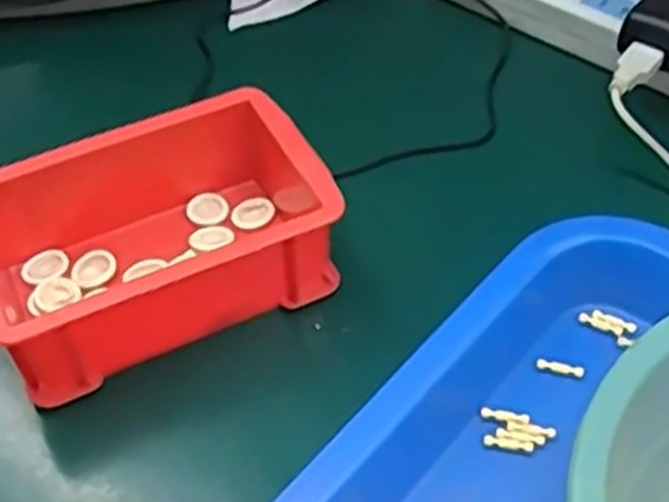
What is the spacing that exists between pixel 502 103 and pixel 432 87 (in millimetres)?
41

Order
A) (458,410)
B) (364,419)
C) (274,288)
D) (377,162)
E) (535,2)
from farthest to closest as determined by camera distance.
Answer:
(535,2) > (377,162) > (274,288) > (458,410) > (364,419)

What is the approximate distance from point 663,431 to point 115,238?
0.842 feet

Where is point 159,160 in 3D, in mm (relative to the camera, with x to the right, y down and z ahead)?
(-82, -43, 419)

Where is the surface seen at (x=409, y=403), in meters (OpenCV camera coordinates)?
(0.027, 0.055, 0.325)

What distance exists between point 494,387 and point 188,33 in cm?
31.5

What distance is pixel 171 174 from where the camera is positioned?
427 millimetres

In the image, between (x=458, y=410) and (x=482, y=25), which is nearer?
(x=458, y=410)

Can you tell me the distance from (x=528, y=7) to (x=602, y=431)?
0.310 metres

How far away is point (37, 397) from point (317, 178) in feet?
0.476

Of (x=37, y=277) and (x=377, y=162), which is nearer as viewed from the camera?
(x=37, y=277)

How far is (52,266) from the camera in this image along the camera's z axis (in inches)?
16.35

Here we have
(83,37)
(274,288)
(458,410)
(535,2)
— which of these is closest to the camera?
(458,410)

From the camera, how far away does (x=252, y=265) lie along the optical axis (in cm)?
36.6

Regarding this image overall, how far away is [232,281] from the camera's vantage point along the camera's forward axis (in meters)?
0.367

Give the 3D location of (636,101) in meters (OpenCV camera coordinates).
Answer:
(0.144, -0.071, 0.430)

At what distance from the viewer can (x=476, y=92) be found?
0.497 metres

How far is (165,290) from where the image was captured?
1.133 feet

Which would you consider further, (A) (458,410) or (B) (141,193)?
(B) (141,193)

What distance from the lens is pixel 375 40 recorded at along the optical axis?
0.548 metres

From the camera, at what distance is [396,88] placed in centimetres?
51.2

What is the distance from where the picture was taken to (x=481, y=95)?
495 mm

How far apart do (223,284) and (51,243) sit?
10.5 cm
